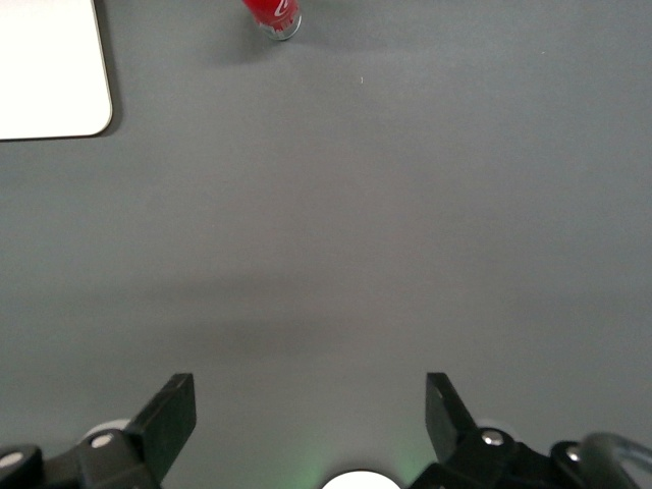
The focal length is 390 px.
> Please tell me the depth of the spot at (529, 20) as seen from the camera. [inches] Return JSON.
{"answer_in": 17.7}
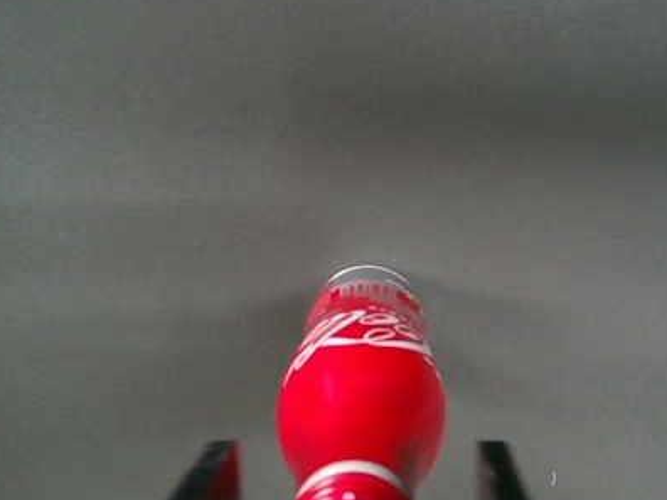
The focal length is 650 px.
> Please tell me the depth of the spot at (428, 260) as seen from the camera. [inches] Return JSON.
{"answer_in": 11.5}
